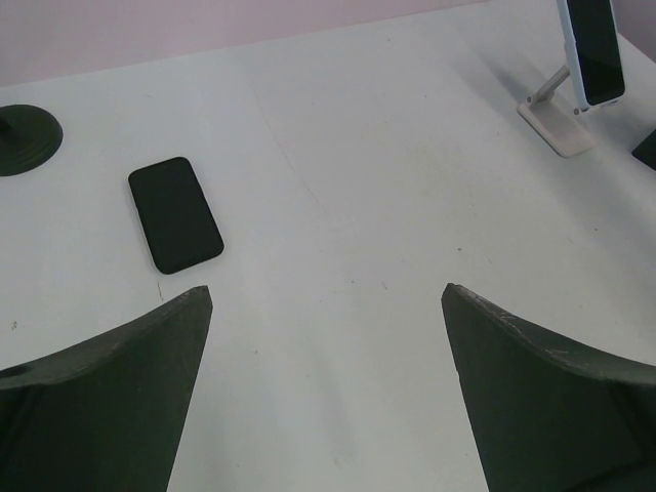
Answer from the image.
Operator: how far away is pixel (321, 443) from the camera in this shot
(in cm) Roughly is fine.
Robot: 36 centimetres.
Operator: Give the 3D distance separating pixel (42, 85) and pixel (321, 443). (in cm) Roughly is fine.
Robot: The distance is about 60 centimetres.
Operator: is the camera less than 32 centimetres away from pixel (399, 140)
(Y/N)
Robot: N.
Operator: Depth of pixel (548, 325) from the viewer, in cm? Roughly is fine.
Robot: That's 43 centimetres.
